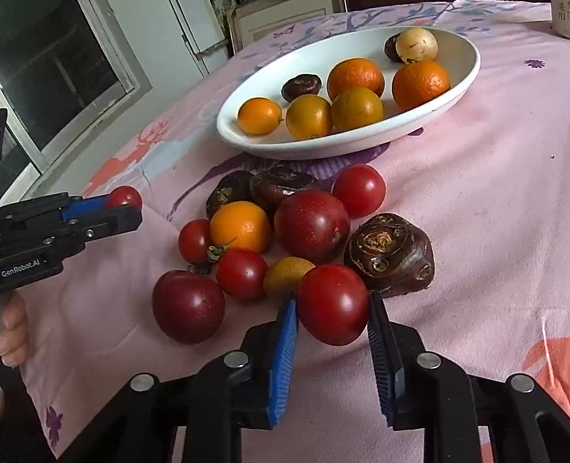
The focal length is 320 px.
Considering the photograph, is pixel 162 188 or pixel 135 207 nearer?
pixel 135 207

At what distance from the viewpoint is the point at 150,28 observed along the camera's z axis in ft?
3.709

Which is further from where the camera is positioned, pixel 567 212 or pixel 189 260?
pixel 189 260

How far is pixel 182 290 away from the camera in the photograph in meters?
0.151

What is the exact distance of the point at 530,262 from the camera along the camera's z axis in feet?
0.376

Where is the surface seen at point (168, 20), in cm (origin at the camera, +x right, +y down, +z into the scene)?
(-59.9, -98.0, 117.8)

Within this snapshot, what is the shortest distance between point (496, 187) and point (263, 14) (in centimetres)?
148.2

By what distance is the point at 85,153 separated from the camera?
1061 millimetres

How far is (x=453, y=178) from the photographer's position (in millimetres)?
170

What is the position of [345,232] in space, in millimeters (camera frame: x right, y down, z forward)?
(30, 0, 156)

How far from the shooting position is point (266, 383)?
0.257ft

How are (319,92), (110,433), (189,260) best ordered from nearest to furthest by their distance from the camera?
(110,433)
(189,260)
(319,92)

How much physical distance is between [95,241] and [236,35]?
4.793 ft

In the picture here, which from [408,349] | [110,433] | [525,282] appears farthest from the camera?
[525,282]

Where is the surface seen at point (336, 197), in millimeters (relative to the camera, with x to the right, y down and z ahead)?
(29, -19, 175)

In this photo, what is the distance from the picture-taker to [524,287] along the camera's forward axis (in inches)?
4.29

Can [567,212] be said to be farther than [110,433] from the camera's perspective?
Yes

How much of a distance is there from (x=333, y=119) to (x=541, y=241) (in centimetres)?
16.0

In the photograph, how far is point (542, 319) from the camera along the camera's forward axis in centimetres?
9.5

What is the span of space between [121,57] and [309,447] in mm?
1568

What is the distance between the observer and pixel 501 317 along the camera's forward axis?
107 millimetres

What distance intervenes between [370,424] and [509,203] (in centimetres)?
13.6

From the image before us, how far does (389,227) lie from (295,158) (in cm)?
10.4
